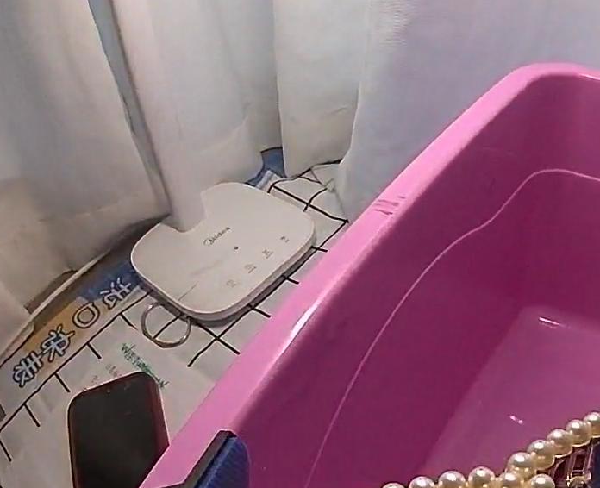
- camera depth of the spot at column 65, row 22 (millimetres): 340
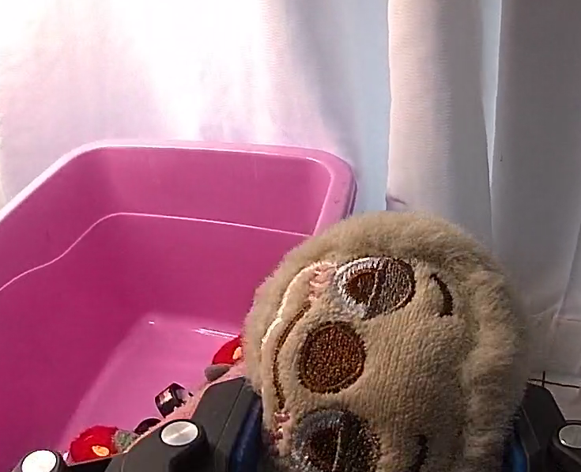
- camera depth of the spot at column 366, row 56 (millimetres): 289
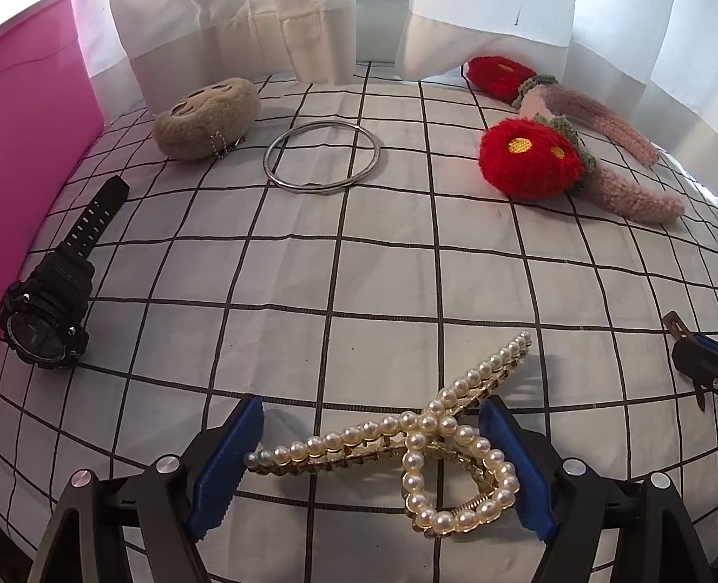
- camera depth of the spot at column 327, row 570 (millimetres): 88
